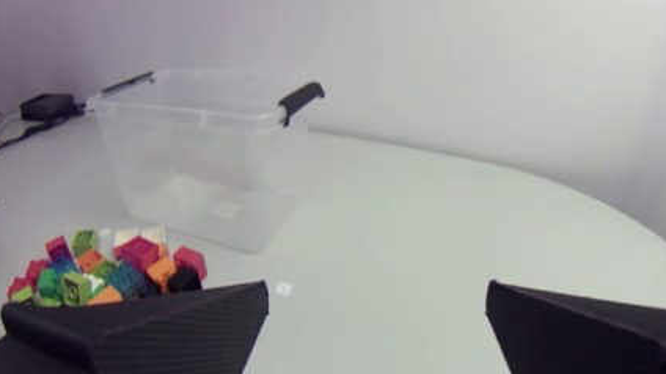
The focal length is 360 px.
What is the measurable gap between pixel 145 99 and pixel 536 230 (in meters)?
0.634

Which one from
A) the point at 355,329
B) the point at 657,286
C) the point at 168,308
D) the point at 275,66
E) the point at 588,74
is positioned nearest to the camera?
the point at 168,308

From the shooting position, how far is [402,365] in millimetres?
293

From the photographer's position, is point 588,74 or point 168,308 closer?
point 168,308

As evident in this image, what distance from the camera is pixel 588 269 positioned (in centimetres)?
40.6

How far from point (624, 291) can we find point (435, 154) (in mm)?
462

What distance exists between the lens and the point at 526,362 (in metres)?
0.069

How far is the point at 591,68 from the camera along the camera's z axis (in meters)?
0.563

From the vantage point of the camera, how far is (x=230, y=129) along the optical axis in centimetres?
31.9

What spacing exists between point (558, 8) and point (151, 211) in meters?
0.786

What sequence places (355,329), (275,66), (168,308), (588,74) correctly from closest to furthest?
(168,308) < (355,329) < (588,74) < (275,66)

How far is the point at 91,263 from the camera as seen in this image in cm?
34.9

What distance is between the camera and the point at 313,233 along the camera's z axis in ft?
1.526

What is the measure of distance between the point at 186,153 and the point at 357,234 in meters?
0.240

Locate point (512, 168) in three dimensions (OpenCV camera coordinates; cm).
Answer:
(38.0, -4.1, 69.3)

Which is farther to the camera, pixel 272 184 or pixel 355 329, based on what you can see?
pixel 272 184

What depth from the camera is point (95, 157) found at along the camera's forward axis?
0.638 meters

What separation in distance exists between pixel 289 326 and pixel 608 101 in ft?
2.442

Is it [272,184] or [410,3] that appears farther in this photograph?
[410,3]

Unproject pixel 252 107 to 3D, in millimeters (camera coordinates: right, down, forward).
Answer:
(-118, -114, 499)

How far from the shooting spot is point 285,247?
0.439 metres

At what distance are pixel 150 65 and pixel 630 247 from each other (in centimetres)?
116.2

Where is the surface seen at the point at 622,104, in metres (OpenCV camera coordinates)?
(0.614, -0.188, 0.569)
